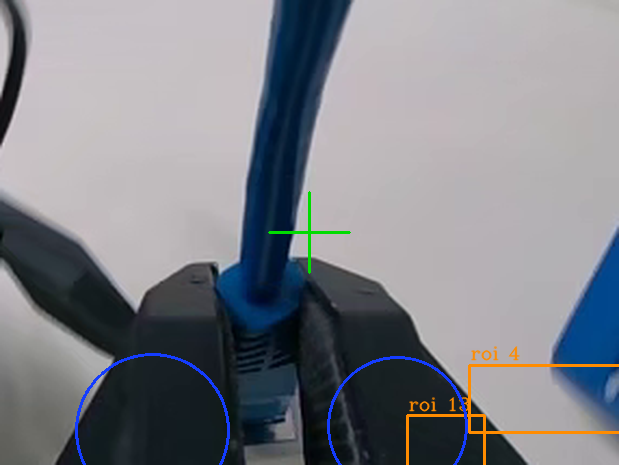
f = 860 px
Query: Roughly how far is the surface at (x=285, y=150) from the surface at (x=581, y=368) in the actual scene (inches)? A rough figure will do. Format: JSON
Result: {"value_in": 5}
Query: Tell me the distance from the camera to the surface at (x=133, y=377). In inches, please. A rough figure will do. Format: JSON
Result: {"value_in": 3}
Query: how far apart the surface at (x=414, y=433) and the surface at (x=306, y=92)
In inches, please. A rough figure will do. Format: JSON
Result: {"value_in": 1}
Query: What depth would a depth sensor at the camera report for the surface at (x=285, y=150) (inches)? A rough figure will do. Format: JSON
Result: {"value_in": 3}
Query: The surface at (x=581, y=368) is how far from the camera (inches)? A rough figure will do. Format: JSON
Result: {"value_in": 8}
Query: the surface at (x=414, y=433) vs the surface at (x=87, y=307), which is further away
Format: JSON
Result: {"value": "surface at (x=87, y=307)"}
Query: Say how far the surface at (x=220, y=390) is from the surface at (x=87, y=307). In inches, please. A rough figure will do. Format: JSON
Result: {"value_in": 5}
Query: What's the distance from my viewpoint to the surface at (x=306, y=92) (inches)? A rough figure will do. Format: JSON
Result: {"value_in": 3}
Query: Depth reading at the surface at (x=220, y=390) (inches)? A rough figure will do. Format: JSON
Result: {"value_in": 3}
